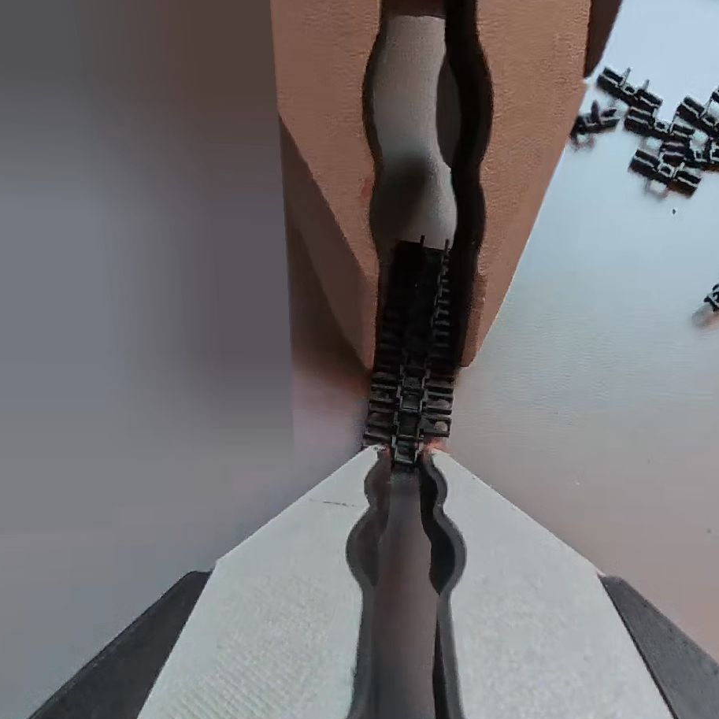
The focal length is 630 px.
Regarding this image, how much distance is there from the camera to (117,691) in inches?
2.79

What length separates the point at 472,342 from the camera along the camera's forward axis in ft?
0.530

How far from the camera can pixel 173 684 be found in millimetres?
72

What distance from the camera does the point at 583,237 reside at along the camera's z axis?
7.50 inches

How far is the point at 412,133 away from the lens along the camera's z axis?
0.207m

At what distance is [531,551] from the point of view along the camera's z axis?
0.095 m

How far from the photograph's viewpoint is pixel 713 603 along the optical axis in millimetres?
139

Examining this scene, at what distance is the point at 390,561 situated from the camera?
0.145 meters

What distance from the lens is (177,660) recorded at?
0.248 ft
